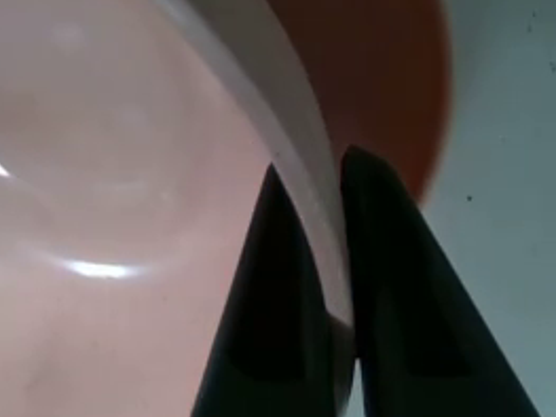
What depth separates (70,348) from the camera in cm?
15.7

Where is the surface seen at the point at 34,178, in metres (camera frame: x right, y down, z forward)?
(-0.054, -0.006, 0.154)

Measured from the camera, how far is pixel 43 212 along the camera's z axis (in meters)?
0.158

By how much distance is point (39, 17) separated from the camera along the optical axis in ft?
0.424

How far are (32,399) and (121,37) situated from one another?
3.24 inches

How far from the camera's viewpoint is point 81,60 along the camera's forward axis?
133 millimetres

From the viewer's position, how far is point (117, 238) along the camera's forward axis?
0.155 m

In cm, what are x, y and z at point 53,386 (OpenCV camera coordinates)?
(-4.9, 3.9, 15.5)

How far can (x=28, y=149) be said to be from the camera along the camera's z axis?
150mm

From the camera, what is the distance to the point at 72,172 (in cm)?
15.1

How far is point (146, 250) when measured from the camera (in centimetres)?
15.4

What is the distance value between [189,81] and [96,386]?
0.229 feet

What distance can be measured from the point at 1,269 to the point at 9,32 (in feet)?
0.188

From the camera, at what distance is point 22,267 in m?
0.162

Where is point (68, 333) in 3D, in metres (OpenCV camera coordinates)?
(-0.047, 0.028, 0.158)
